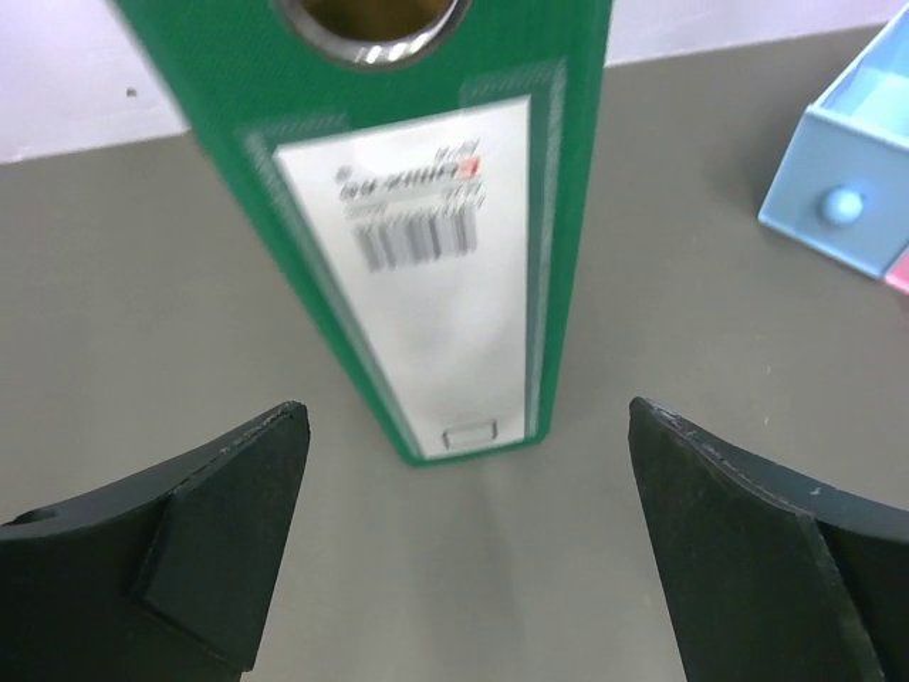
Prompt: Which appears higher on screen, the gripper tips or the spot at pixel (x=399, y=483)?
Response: The gripper tips are higher in the picture.

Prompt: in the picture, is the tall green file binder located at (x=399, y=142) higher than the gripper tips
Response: Yes.

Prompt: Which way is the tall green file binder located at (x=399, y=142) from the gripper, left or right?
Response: The tall green file binder located at (x=399, y=142)? left.

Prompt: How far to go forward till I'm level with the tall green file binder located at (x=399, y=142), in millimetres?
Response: About 9 mm.

